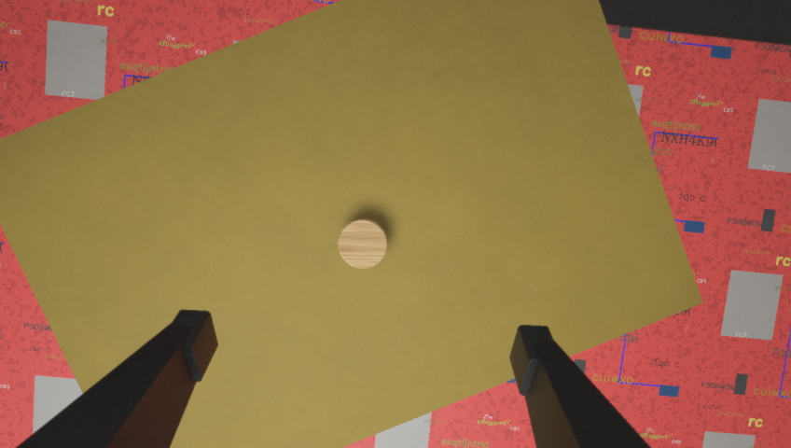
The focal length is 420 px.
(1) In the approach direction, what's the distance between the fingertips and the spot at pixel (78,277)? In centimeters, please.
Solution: 23.8 centimeters
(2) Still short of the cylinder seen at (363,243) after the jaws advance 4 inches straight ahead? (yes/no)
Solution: yes
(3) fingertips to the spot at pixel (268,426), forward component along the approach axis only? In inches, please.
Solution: 6.6 inches
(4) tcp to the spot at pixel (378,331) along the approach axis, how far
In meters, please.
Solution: 0.220 meters
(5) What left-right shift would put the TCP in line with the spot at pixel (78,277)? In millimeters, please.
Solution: left: 326 millimeters
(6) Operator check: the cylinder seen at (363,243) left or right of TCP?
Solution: left
